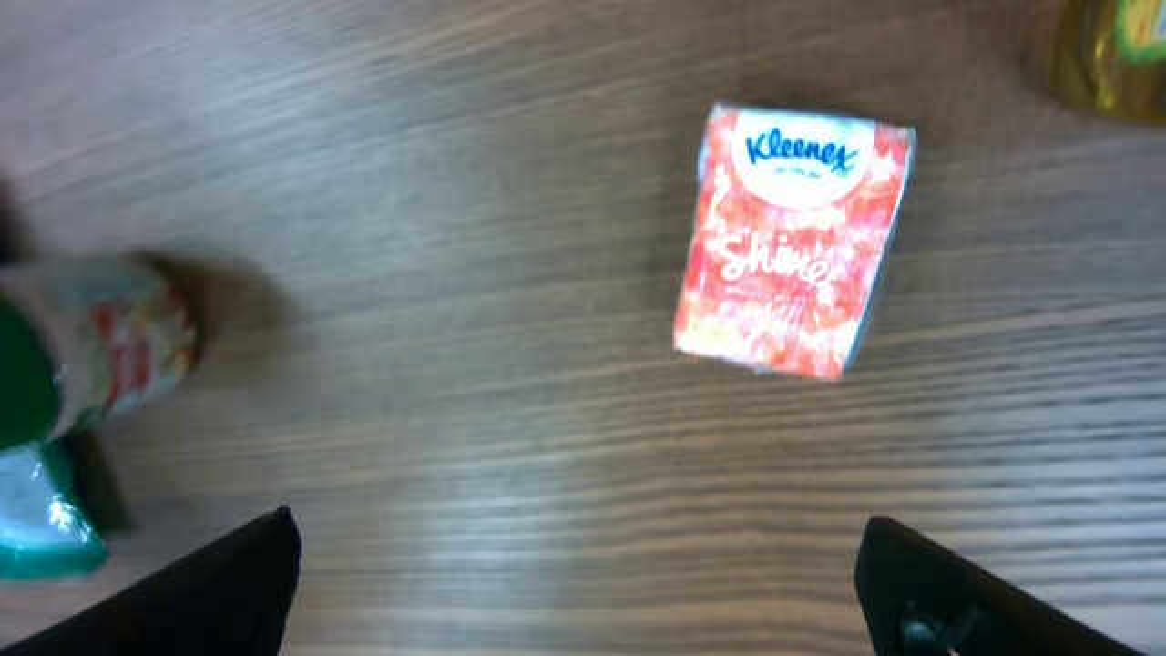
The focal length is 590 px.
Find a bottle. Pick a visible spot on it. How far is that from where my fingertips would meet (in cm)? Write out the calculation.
Where the fingertips would meet: pixel (575, 543), depth ≈ 9.5 cm
Bottle: pixel (99, 330), depth ≈ 22.1 cm
Ahead = object depth − fingertip depth = 22.1 − 9.5 = 12.6 cm
Right of the fingertips ≈ -18.0 cm
Down from the fingertips ≈ -3.3 cm
Total distance = √(ahead² + right² + down²) = √(12.6² + (-18.0)² + (-3.3)²) = 22.2 cm
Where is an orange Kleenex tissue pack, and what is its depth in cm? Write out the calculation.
Position in the image: (804, 172)
Edges: (774, 370), (814, 113)
Span in pixels = √((814 − 774)² + (370 − 113)²) = 260 px
Real span ≈ 7.4 cm
Depth = focal length × real span ÷ span in pixels = 590 × 7.4 ÷ 260 = 16.8 cm
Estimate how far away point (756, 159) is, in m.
0.16
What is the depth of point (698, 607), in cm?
23.9
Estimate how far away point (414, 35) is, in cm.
20.4
